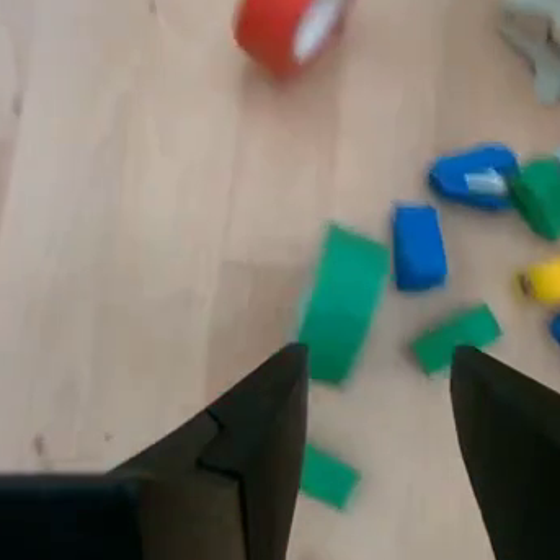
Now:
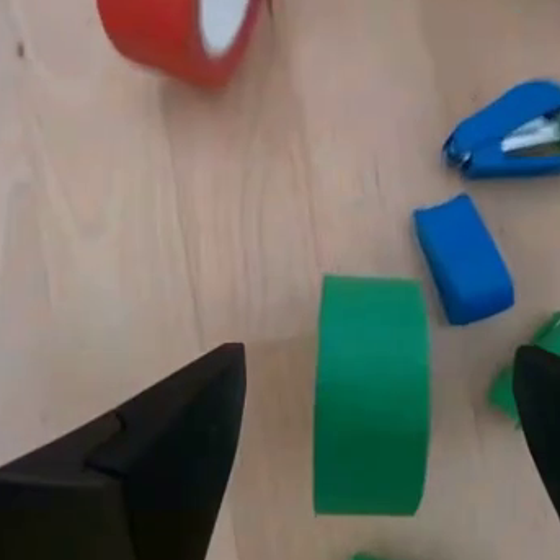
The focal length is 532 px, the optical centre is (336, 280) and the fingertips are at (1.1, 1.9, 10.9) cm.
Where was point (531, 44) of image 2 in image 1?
[503, 120]
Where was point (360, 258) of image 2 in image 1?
[349, 226]
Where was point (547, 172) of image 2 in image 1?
[488, 205]
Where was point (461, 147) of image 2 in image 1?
[440, 175]
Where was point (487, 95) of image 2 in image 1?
[464, 143]
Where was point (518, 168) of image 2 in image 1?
[471, 198]
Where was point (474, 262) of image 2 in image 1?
[426, 252]
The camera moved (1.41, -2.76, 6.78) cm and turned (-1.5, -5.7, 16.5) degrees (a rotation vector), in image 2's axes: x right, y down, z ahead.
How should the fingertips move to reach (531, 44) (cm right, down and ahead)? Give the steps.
Match in image 1: (503, 120)
Lens distortion: small
Corrected for the turn = (503, 120) rotated by (1.5, 5.7, -16.5) degrees = (507, 49)
Disparity in x = 507 - 531 = -24 px
Pixels from centre = 507 - 336 = 171 px
Depth = (focal length × move right - pixels from centre × move ahead) / disparity = (532 × 1.41 - 171 × 6.78) / (-24) = (750.12 - 1159.38) / (-24) = -409.26 / (-24) = 17.1 cm
Right of the camera = (x - centre x) × depth / focal length = (531 - 336) × 17.1 / 532 = 6.3 cm
Down from the camera = (y - centre y) × depth / focal length = (44 - 280) × 17.1 / 532 = -7.6 cm
Offset = (right, down, depth) - fingertips = (6.3, -7.6, 17.1) - (1.1, 1.9, 10.9) = (5.2, -9.5, 6.2) cm
Between the fingers? no
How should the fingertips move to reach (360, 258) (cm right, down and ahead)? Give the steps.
Match in image 1: (349, 226)
Lens distortion: small
Corrected for the turn = (349, 226) rotated by (1.5, 5.7, -16.5) degrees = (384, 203)
Disparity in y = 203 - 258 = -55 px
Pixels from centre = 203 - 280 = -77 px
Depth = (focal length × move down - pixels from centre × move ahead) / disparity = (532 × (-2.76) - (-77) × 6.78) / (-55) = (-1468.32 - (-522.06)) / (-55) = -946.26 / (-55) = 17.2 cm
Right of the camera = (x - centre x) × depth / focal length = (360 - 336) × 17.2 / 532 = 0.8 cm
Down from the camera = (y - centre y) × depth / focal length = (258 - 280) × 17.2 / 532 = -0.7 cm
Offset = (right, down, depth) - fingertips = (0.8, -0.7, 17.2) - (1.1, 1.9, 10.9) = (-0.3, -2.6, 6.3) cm
Between the fingers? no
